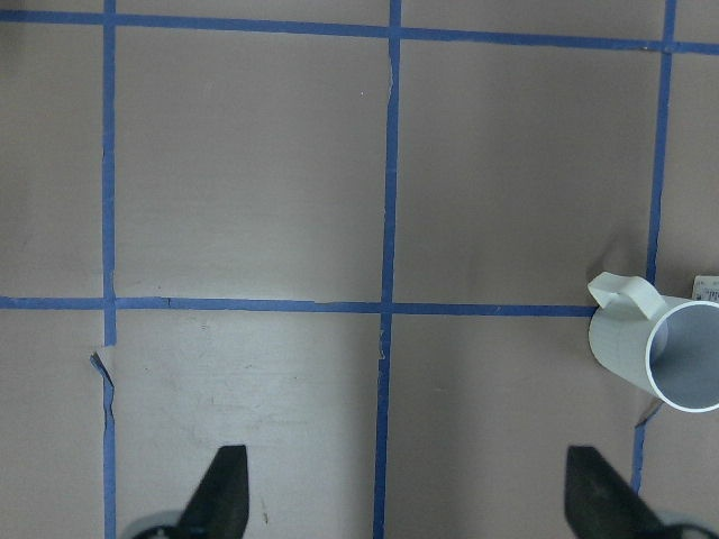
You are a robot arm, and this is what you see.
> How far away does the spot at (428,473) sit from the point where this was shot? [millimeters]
472
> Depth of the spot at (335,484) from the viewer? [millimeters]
469
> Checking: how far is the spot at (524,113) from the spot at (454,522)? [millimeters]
373
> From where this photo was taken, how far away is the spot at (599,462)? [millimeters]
132
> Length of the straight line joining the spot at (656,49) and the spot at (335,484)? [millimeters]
480
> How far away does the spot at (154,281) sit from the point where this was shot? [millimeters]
447
